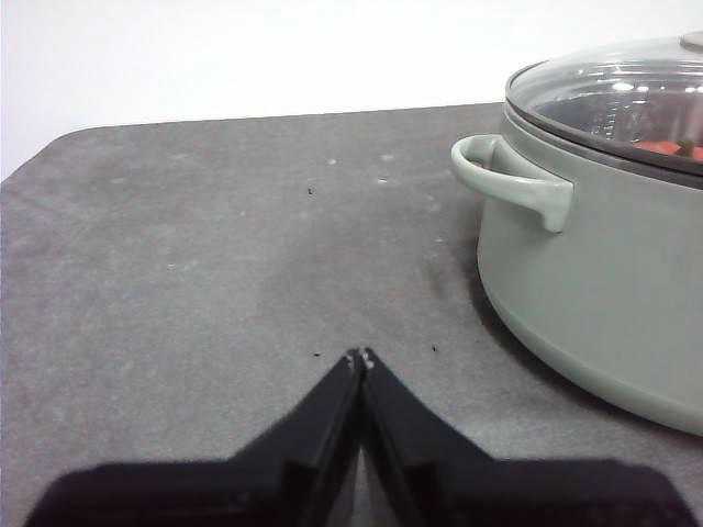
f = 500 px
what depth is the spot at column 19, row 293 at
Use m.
0.372m

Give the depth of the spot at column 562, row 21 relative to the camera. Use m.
0.723m

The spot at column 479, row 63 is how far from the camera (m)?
0.742m

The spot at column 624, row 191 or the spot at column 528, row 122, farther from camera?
the spot at column 528, row 122

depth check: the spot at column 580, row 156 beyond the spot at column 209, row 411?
no

